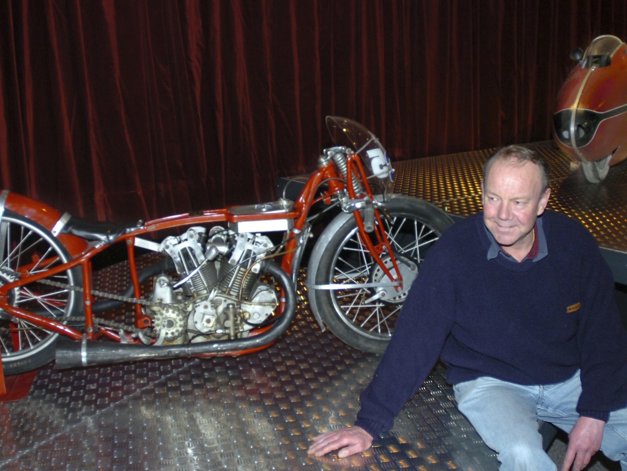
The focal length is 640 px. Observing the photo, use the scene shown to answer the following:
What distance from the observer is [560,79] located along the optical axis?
4.94 m

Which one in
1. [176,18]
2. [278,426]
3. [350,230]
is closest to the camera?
[278,426]

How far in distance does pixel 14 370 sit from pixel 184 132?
1.58m

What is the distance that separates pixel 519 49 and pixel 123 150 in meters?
3.02

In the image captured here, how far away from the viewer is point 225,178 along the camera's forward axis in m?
3.45

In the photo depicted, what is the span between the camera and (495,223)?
156 cm

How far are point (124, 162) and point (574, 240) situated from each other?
223cm

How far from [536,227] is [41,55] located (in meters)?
2.28

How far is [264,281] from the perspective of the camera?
2.26 meters

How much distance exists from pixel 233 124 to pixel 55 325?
169 cm

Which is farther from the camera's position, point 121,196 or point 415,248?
point 121,196

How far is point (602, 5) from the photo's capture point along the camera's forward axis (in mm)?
5100

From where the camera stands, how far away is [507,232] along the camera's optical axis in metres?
1.55

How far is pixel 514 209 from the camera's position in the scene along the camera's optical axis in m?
1.53

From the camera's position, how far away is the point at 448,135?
4380 mm

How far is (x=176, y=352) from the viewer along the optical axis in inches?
78.9

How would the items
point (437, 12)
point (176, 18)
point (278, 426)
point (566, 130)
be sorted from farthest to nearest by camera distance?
point (437, 12) > point (176, 18) > point (566, 130) > point (278, 426)

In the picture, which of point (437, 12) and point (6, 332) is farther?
point (437, 12)

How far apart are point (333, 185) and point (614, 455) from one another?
116 cm

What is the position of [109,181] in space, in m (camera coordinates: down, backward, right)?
(-0.26, -3.10, -0.99)

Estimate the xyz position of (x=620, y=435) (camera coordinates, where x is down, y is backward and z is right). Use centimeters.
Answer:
(50, -160, 77)

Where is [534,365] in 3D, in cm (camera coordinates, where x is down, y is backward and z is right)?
(33, -164, 56)
